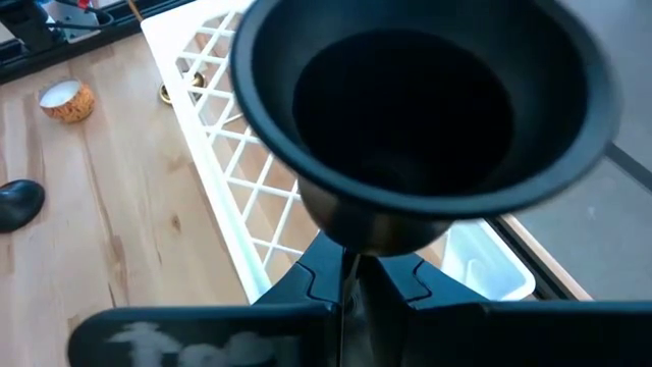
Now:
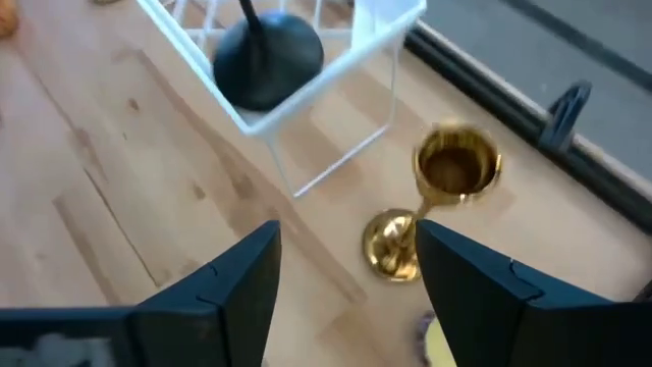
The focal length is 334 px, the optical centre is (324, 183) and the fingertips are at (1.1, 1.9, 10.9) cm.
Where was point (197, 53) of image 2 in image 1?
[255, 261]
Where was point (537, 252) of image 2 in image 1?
out of view
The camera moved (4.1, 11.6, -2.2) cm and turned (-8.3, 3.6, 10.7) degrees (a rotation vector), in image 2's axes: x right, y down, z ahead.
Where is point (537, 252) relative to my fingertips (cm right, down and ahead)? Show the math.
In image 1: out of view, so can't triangulate
Depth ≈ 29.3 cm
Right of the camera ≈ 18.9 cm
Down from the camera ≈ 6.1 cm
From the fingertips = (right, down, depth) - fingertips = (18.9, 6.1, 29.3) - (1.1, 1.9, 10.9) = (17.8, 4.2, 18.4) cm
Would closing now pinch that exact spot? no
